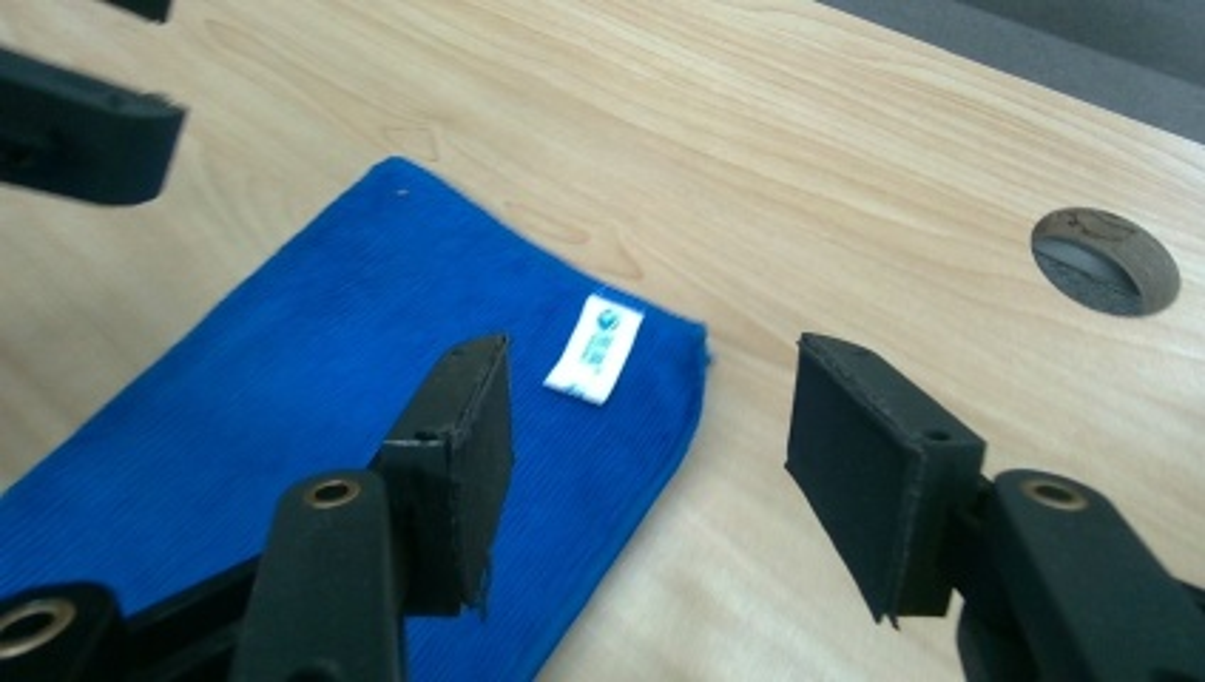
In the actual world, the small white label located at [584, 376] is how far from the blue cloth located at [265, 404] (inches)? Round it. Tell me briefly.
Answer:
4 in or so.
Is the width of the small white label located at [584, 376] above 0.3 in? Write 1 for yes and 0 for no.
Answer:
1
